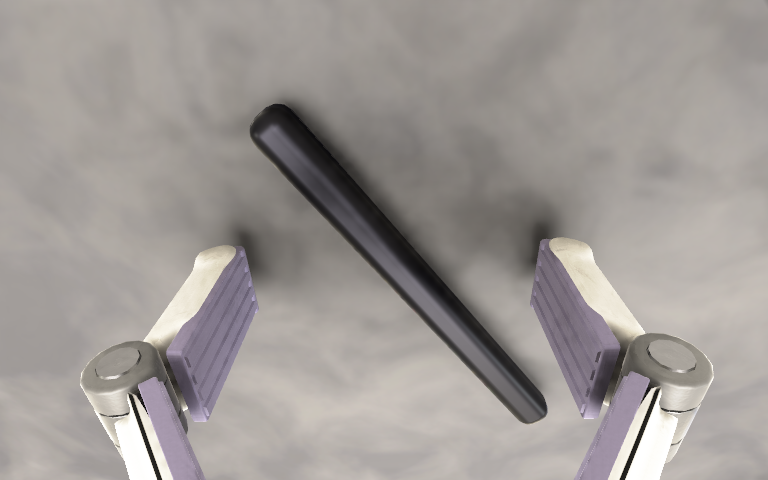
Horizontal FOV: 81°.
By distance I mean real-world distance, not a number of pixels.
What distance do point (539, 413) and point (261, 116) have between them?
0.14m

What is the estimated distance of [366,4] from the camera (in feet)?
0.36

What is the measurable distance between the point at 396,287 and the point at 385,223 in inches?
0.83

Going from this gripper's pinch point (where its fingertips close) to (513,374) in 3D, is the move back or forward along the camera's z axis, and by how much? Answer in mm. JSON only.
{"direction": "forward", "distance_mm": 24}

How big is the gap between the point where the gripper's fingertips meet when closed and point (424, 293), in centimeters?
1.1

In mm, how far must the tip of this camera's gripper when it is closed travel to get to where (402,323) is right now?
32

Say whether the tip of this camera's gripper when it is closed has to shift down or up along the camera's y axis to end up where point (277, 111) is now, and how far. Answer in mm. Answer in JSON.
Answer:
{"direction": "up", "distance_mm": 45}

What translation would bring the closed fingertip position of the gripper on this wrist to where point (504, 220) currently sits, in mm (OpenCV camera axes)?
(35, -19, 4)

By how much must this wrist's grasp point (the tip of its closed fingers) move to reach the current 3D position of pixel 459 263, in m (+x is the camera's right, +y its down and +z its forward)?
(0.023, -0.005, 0.012)

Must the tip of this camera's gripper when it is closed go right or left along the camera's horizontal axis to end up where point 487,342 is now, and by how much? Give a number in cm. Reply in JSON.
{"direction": "right", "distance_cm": 3.3}

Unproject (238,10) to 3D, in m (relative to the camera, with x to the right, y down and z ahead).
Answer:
(-0.036, -0.057, 0.110)

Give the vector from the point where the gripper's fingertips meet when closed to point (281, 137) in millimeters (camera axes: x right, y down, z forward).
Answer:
(-28, -39, -22)

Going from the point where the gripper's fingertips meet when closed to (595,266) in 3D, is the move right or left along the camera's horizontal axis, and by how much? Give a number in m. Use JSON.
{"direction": "right", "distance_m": 0.054}

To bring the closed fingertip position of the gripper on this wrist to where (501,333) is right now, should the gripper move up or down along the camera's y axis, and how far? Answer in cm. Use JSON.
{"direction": "down", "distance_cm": 2.2}

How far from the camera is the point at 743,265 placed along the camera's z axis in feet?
0.48

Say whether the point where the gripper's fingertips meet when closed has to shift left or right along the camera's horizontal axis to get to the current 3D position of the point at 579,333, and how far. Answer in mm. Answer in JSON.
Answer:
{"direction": "right", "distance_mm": 44}

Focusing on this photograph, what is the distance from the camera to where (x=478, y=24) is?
0.11 m

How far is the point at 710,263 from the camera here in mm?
146

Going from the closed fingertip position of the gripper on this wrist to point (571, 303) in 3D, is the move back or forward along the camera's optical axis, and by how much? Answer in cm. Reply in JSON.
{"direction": "back", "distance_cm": 2.7}
